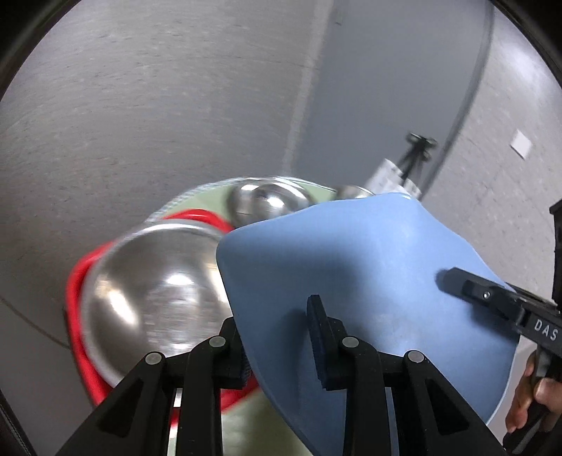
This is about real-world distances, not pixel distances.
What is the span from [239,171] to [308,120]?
53.7 centimetres

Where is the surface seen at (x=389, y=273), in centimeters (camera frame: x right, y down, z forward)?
(8.4, 2.4, 15.9)

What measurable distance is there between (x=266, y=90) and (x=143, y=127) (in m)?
0.646

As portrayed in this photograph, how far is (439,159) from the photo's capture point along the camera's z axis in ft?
2.427

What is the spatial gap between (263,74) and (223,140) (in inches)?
16.32

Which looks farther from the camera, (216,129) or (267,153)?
(267,153)

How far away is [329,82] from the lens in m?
0.942

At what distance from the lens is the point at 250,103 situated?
941mm

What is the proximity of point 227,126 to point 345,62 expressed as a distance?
2.373ft

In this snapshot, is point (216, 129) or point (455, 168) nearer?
point (455, 168)

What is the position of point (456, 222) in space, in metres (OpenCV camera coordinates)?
(0.799, -0.102, 0.772)

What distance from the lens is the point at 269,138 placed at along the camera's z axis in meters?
1.223

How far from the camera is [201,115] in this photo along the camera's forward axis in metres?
0.817

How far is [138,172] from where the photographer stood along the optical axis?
2.556ft

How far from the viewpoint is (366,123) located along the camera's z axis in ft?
3.080

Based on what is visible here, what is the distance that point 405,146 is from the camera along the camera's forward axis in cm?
84.0

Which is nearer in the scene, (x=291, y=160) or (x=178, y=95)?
(x=178, y=95)

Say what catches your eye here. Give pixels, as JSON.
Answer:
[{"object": "red plate", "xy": [76, 298]}, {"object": "large steel bowl", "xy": [155, 291]}]
